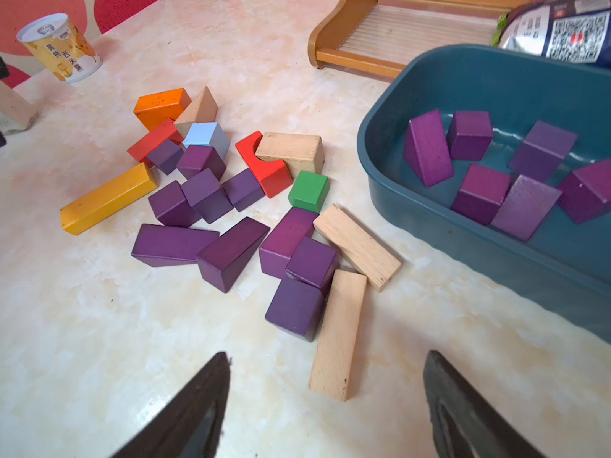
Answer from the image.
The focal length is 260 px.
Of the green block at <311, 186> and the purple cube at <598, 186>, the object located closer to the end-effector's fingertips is the green block.
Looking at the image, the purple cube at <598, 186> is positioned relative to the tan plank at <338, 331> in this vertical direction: up.
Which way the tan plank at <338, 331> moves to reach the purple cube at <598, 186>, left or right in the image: right.
